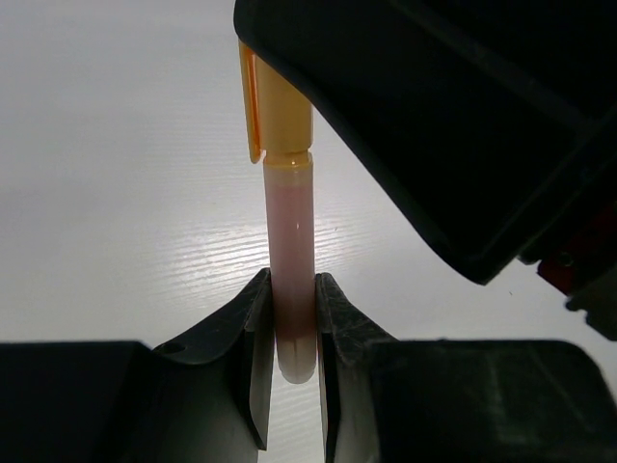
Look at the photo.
Operator: Pick the nearer of point (511,296) and the orange clipped cap at pixel (280,106).
Robot: The orange clipped cap at pixel (280,106)
Operator: So how far away from us is point (190,322) in this picture?
Robot: Approximately 24.2 cm
Operator: What's the z-distance of point (336,313) from the camera?
Robot: Approximately 9.8 cm
Operator: Which is at a greater distance from the camera, point (201,400) or point (395,285)?
Robot: Point (395,285)
Operator: What's the as-the-crow-flies distance from the orange clipped cap at pixel (280,106) to point (395,285)?
Robot: Approximately 23.6 cm
Operator: Given point (294,30) and point (251,311), return the one farther from the camera.
Robot: Point (251,311)
Operator: Point (511,296) is how far from point (336,313)?
Robot: Approximately 31.2 cm
